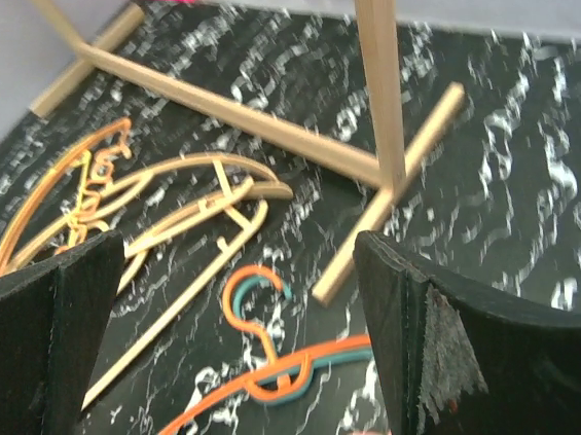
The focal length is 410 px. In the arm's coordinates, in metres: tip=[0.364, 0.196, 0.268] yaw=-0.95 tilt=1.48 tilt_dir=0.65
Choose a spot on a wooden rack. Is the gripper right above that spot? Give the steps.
Wooden rack: at (389, 172)
Where the gripper would land: (343, 366)
Error right in the image ~ 0.070 m
Error up in the image ~ 0.151 m
Image right, in the arm's axes = (cos(yaw), sin(yaw)) = (cos(-0.95), sin(-0.95)) = (0.582, -0.813)
Image up, in the arm's axes = (-sin(yaw), cos(yaw)) = (0.813, 0.582)
Move = error right * image right + error up * image up = 0.070 * (0.582, -0.813) + 0.151 * (0.813, 0.582) = (0.164, 0.031) m
New position = tip + move = (0.364, 0.196) + (0.164, 0.031) = (0.528, 0.227) m
Distance to move = sqrt(0.164**2 + 0.031**2) = 0.167 m
Lined up (within 0.02 m)? 0.167 >= 0.02, so no
